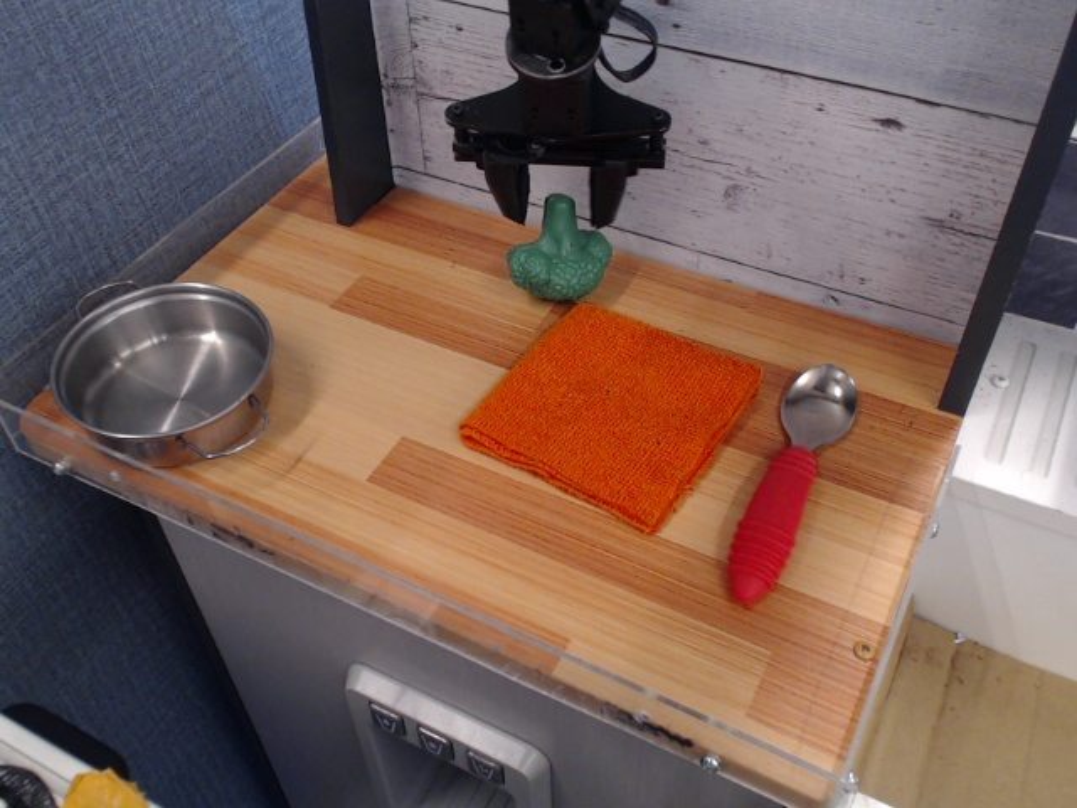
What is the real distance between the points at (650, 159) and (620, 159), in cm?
1.7
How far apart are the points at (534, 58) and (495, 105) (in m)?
0.05
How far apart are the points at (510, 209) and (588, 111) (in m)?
0.07
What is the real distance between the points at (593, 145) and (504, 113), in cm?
4.5
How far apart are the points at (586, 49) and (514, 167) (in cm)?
7.4
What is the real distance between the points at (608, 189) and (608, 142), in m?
0.03
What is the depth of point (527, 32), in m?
0.42
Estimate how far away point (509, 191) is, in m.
0.50
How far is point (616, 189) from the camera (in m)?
0.49
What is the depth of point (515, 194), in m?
0.50
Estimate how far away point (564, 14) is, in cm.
39.9
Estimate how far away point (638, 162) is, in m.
0.49
